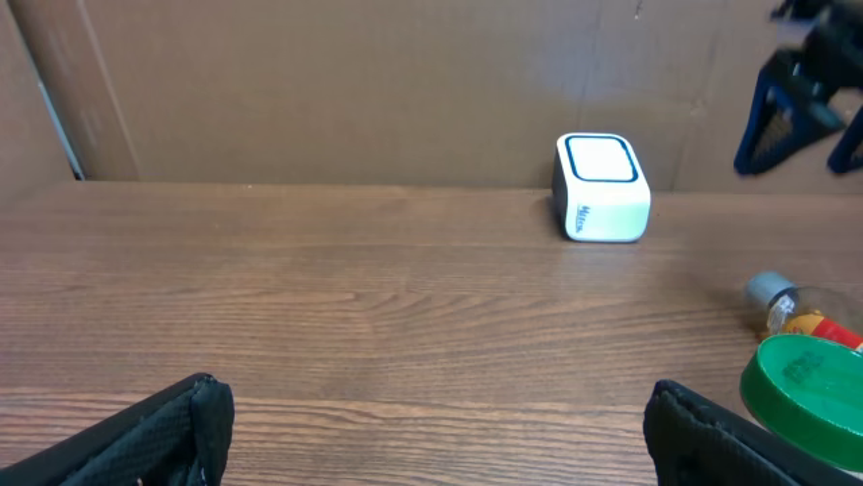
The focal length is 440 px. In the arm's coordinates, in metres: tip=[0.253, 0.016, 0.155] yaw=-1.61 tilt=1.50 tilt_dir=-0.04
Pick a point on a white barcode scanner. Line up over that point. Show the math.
White barcode scanner: pixel (600, 189)
Spot straight below the gripper: below the image
Offset right in the image ≈ 0.184 m
Offset up in the image ≈ 0.372 m
Image right, in the arm's axes = (cos(yaw), sin(yaw)) = (cos(-1.61), sin(-1.61)) = (-0.039, -0.999)
Image up, in the arm's axes = (-sin(yaw), cos(yaw)) = (0.999, -0.039)
Move = offset right · image right + offset up · image up = 0.184 · (-0.039, -0.999) + 0.372 · (0.999, -0.039) = (0.364, -0.198) m
New position = tip + move = (0.253, 0.016) + (0.364, -0.198) = (0.617, -0.182) m
Distance to move = √(0.364² + (-0.198)²) = 0.414 m
Lined up before moving (within 0.02 m)? 0.414 ≥ 0.02, so no
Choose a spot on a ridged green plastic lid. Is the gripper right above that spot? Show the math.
Ridged green plastic lid: pixel (801, 380)
Spot straight below the gripper: below the image
Offset right in the image ≈ 0.185 m
Offset up in the image ≈ 0.086 m
Image right, in the arm's axes = (cos(yaw), sin(yaw)) = (cos(-1.61), sin(-1.61)) = (-0.039, -0.999)
Image up, in the arm's axes = (-sin(yaw), cos(yaw)) = (0.999, -0.039)
Move = offset right · image right + offset up · image up = 0.185 · (-0.039, -0.999) + 0.086 · (0.999, -0.039) = (0.079, -0.188) m
New position = tip + move = (0.253, 0.016) + (0.079, -0.188) = (0.332, -0.172) m
Distance to move = √(0.079² + (-0.188)²) = 0.204 m
Lined up (within 0.02 m)? 0.204 ≥ 0.02, so no
